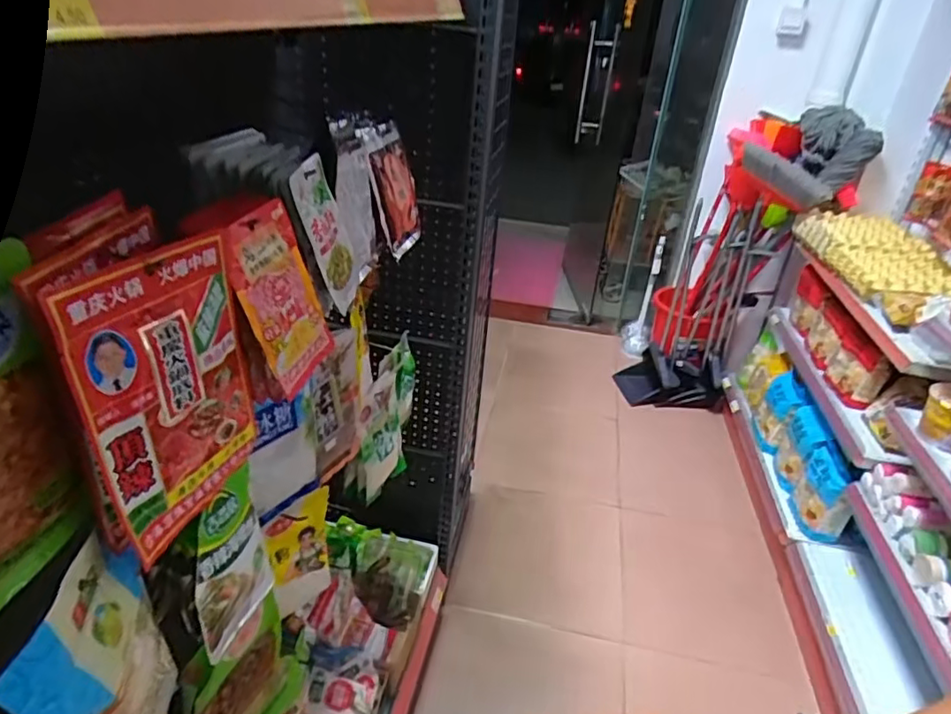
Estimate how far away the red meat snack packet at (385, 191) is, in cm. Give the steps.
Edges: (371, 123), (403, 256)
True span ≈ 19.0 cm
Span in pixels = √((403 − 371)² + (256 − 123)²) = 137 px
Focal length ≈ 600 px
Depth = focal length × true span ÷ span in pixels = 600 × 19.0 ÷ 137 = 83.2 cm
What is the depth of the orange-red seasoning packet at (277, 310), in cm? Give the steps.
Edges: (245, 216), (307, 381)
True span ≈ 16.3 cm
Span in pixels = √((307 − 245)² + (381 − 216)²) = 176 px
Depth = focal length × true span ÷ span in pixels = 600 × 16.3 ÷ 176 = 55.6 cm
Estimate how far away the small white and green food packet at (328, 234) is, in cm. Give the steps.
Edges: (301, 164), (351, 304)
True span ≈ 15.8 cm
Span in pixels = √((351 − 301)² + (304 − 164)²) = 149 px
Depth = focal length × true span ÷ span in pixels = 600 × 15.8 ÷ 149 = 63.6 cm
